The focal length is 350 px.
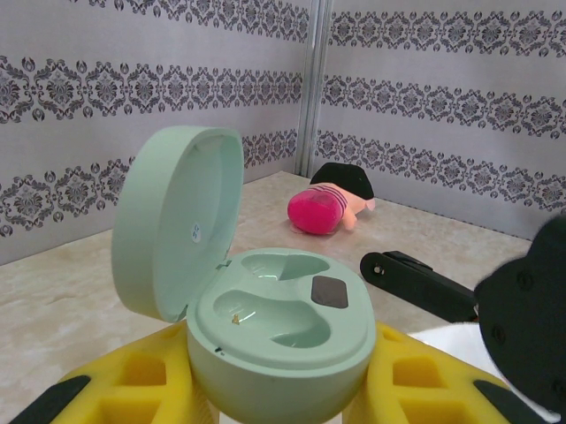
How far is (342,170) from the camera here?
2.025 feet

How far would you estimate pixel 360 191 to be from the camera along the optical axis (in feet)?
2.00

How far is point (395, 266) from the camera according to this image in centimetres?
42.7

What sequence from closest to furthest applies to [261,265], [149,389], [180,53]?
1. [149,389]
2. [261,265]
3. [180,53]

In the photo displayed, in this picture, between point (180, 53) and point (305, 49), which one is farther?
point (305, 49)

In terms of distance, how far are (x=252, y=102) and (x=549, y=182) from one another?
1.950 ft

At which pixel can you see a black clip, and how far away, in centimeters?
(416,281), 41.3 centimeters

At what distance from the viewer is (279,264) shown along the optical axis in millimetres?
103

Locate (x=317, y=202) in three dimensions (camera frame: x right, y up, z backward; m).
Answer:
(0.063, 0.019, -0.541)

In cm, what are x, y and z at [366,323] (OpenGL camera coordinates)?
(1.8, -2.2, -7.2)

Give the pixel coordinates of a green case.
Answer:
(283,328)

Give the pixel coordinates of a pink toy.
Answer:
(327, 208)

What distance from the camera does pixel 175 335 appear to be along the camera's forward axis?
0.259ft

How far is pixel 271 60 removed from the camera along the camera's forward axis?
0.73 m

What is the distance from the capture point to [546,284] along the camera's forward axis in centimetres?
12.4

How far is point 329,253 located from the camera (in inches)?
20.45

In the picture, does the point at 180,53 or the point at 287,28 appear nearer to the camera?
the point at 180,53

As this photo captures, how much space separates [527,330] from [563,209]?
0.68m

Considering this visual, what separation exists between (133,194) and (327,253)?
47.3 centimetres

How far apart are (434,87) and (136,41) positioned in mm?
573
